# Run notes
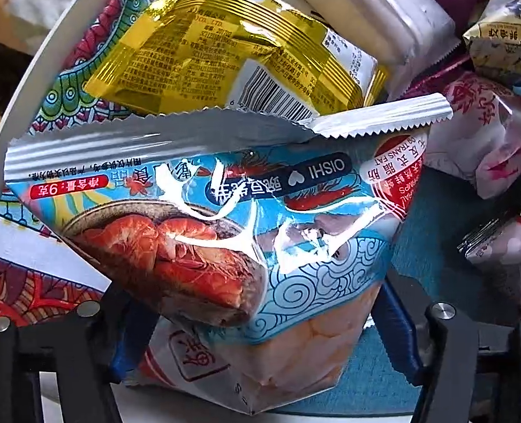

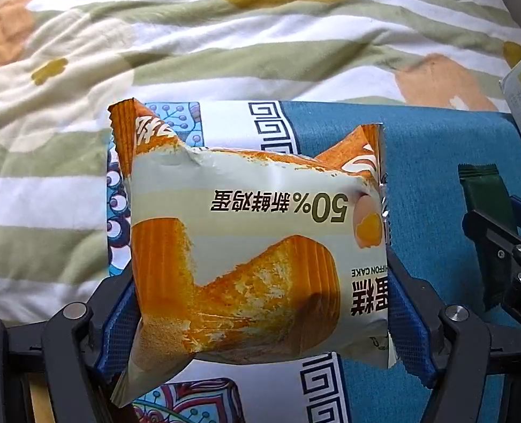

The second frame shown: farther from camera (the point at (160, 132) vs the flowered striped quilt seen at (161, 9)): flowered striped quilt seen at (161, 9)
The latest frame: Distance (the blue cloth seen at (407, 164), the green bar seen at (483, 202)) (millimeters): 67
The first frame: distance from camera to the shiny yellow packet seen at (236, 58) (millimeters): 110
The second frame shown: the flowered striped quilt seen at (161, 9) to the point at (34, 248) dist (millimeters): 408
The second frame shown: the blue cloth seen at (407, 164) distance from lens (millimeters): 232
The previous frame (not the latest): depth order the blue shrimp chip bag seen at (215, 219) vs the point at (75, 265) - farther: point at (75, 265)
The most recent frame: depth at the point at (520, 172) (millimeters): 258
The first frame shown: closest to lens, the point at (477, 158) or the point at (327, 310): point at (327, 310)
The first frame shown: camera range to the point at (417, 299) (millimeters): 84
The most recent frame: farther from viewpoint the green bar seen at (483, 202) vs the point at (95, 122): point at (95, 122)
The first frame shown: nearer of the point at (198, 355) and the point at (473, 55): point at (198, 355)
